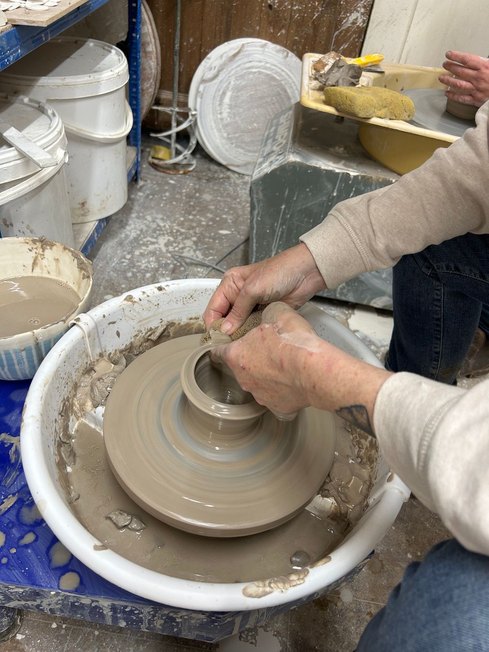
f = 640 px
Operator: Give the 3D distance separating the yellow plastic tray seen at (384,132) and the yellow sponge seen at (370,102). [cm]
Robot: 12.7 cm
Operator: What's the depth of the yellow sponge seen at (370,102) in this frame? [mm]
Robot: 1294 mm
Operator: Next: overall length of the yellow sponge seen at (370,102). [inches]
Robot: 7.3 in
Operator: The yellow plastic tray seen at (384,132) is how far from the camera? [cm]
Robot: 140.7 cm
